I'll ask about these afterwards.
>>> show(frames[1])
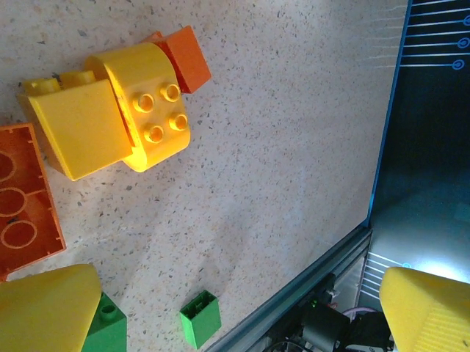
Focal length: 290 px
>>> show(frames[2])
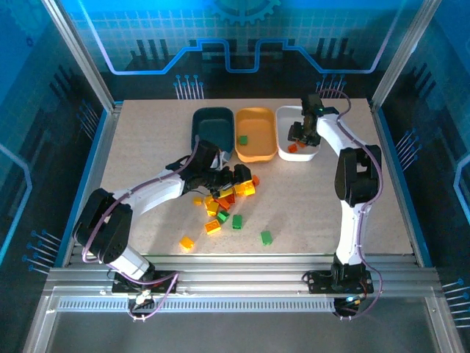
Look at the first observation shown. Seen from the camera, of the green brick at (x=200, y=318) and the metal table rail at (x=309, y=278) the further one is the metal table rail.
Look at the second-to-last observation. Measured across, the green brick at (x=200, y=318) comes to 4.2 cm.
